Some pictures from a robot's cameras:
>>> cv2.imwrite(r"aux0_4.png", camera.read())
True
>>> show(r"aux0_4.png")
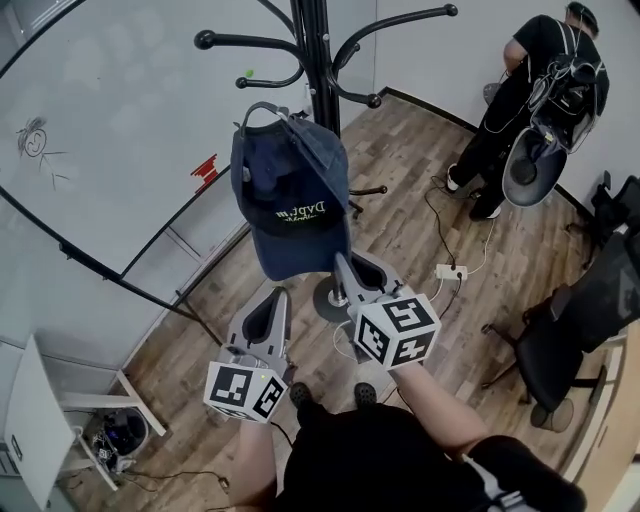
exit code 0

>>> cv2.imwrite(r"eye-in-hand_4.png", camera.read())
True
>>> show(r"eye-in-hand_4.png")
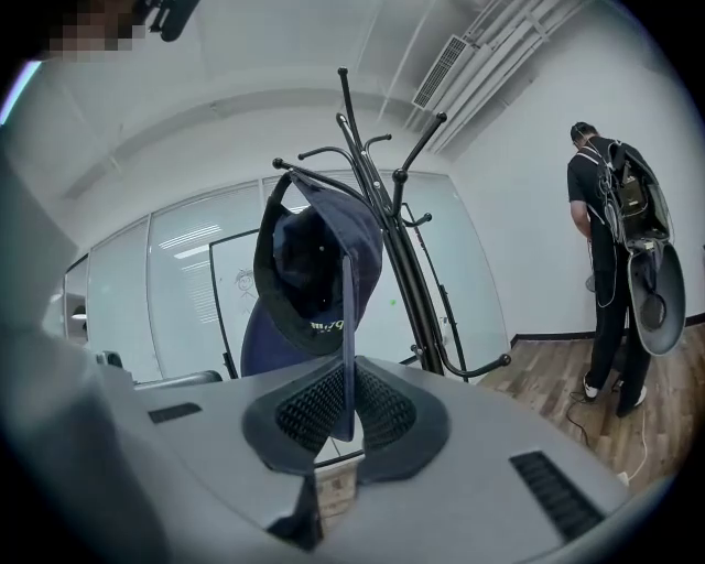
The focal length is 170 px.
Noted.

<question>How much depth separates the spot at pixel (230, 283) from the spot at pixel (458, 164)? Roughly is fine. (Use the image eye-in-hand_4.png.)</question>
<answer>about 1.0m</answer>
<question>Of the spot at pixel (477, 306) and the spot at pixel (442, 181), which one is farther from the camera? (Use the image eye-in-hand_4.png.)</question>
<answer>the spot at pixel (442, 181)</answer>
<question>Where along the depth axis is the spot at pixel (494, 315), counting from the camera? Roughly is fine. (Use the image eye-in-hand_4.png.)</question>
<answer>about 1.5m</answer>
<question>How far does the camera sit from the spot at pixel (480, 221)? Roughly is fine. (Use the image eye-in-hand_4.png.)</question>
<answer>about 1.6m</answer>
